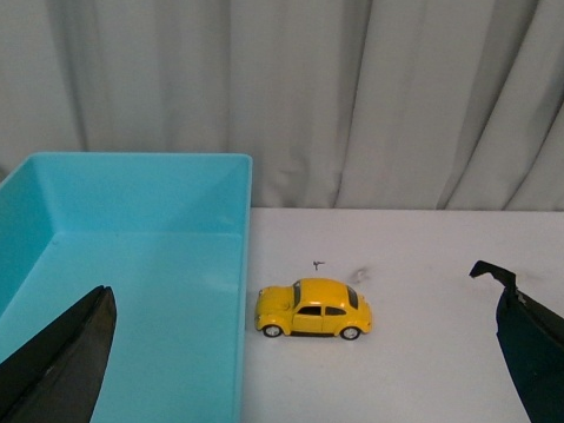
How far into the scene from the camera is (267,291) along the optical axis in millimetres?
442

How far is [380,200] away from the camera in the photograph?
1.987 feet

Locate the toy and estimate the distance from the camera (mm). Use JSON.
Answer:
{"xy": [312, 310], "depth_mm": 421}

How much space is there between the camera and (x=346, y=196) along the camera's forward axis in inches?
23.54

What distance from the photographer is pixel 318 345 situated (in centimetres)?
42.8

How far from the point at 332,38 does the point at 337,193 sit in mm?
202

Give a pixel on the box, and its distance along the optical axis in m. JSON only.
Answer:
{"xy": [160, 343], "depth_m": 0.413}

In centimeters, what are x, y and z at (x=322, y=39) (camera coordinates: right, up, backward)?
(4.0, 17.2, -46.5)

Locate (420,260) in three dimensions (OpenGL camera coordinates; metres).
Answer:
(0.154, -0.055, -0.537)

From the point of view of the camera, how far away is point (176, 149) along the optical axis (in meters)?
0.539

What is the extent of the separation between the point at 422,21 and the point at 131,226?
381mm

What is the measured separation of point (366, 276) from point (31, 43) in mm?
417

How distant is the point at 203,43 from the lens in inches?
18.37

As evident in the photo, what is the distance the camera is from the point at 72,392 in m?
0.080

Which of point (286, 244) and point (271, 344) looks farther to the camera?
point (286, 244)

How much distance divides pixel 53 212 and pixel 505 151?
1.741 feet

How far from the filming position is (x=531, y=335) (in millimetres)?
91

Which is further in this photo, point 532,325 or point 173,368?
point 173,368

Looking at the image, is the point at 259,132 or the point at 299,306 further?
the point at 259,132
